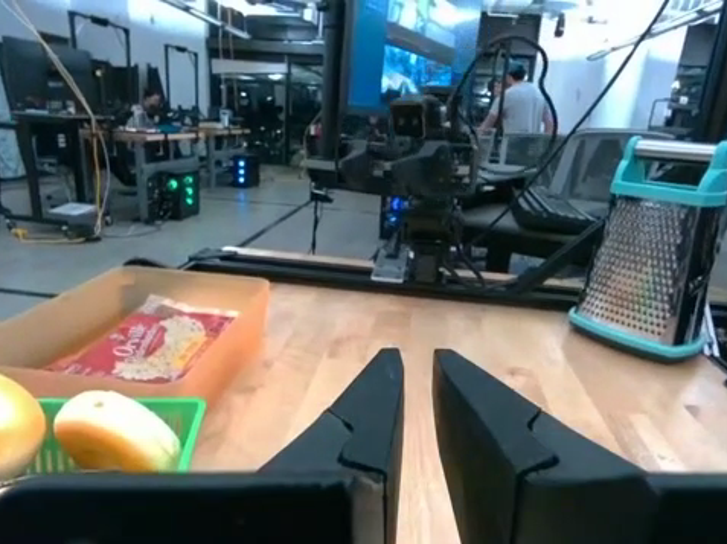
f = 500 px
Query: Estimate the distance from the camera to the red popcorn packet. Give it in centimeters.
Result: 44.4 centimeters
Query: Estimate the distance from the camera to the teal-handled metal grater. Give it in centimeters.
Result: 59.7 centimeters
Query: How long is the teal-handled metal grater physically? Give it in centimeters.
Result: 25.0 centimeters
